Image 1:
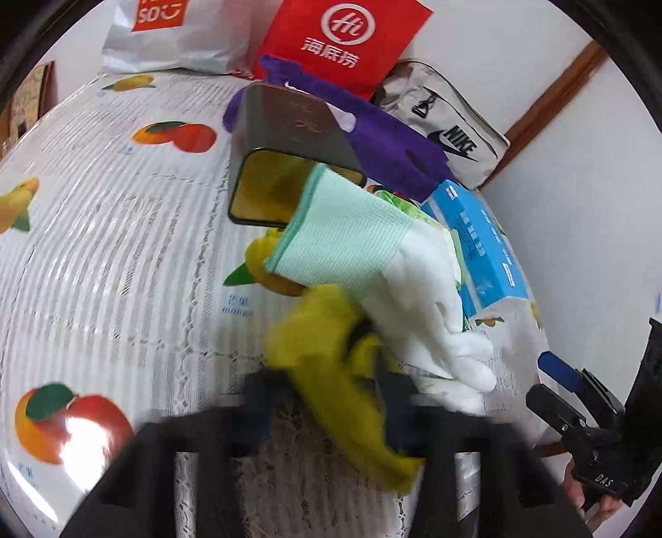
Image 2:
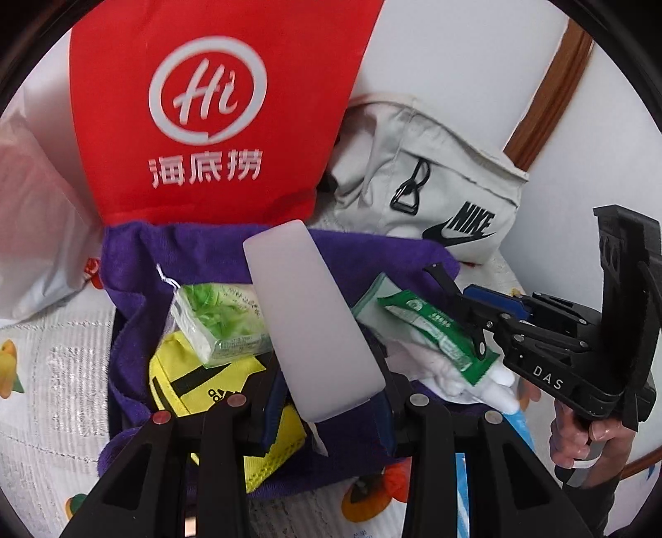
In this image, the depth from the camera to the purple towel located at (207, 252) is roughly 0.205 meters.
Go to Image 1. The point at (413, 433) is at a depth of 0.069 meters.
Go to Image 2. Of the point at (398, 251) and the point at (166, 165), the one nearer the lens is the point at (166, 165).
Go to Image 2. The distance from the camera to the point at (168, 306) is 0.181 meters.
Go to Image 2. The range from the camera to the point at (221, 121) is 0.146 meters.
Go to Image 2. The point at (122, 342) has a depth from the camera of 0.130 meters.
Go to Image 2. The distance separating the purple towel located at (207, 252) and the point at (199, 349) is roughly 0.106 meters.
